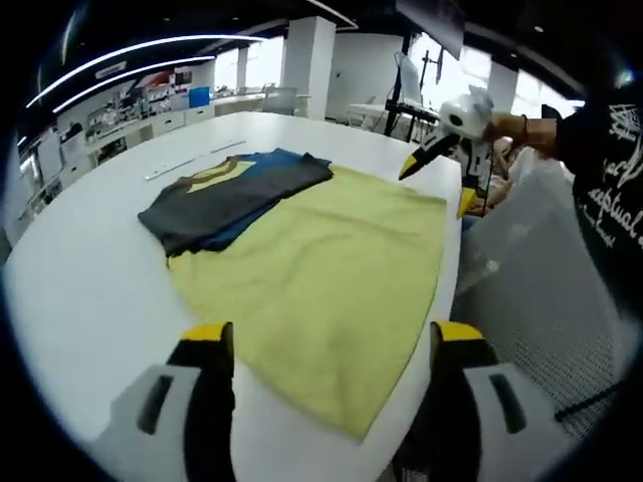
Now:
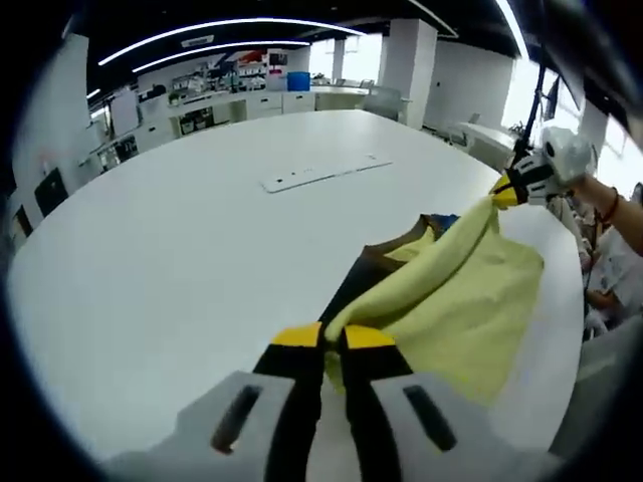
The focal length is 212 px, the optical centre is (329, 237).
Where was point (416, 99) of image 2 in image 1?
[316, 94]
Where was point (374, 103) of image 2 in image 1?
[272, 105]
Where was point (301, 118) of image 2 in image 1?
[193, 127]
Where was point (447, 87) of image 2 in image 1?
[347, 77]
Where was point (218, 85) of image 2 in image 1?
[129, 114]
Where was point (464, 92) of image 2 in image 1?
[364, 78]
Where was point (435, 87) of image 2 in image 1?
[335, 79]
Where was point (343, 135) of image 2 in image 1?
[215, 132]
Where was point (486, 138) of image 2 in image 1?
[379, 112]
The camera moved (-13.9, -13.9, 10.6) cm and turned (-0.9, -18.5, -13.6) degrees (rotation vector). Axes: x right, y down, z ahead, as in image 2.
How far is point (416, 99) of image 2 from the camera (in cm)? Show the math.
Match in image 1: (316, 94)
Lens distortion: too large to triangulate
Estimated depth ~ 320.2 cm
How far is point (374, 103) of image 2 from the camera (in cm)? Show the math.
Match in image 1: (272, 105)
Lens distortion: too large to triangulate
Estimated depth ~ 232.7 cm
